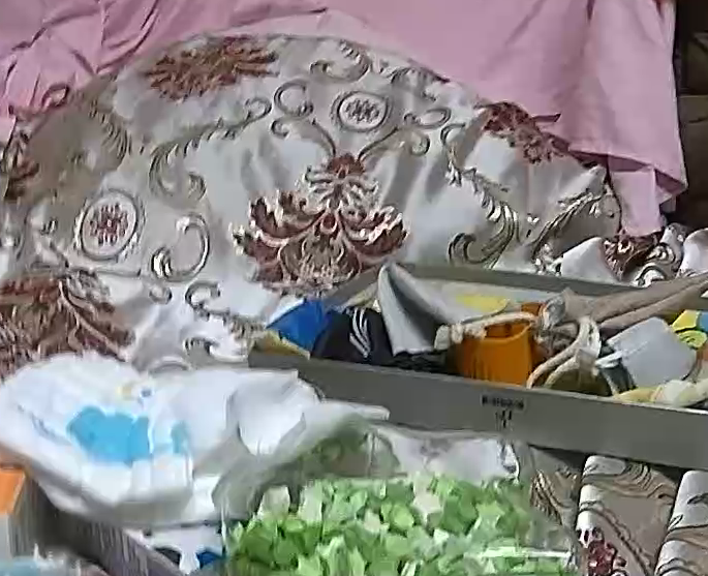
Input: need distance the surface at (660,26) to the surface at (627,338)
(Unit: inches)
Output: 22.5 in
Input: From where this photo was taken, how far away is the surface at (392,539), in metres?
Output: 0.274 m
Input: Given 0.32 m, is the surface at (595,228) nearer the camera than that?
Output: No
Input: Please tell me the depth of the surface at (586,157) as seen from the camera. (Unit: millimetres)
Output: 865 mm
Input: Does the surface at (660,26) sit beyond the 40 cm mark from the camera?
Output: Yes
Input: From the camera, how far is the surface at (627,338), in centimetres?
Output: 42.3 cm
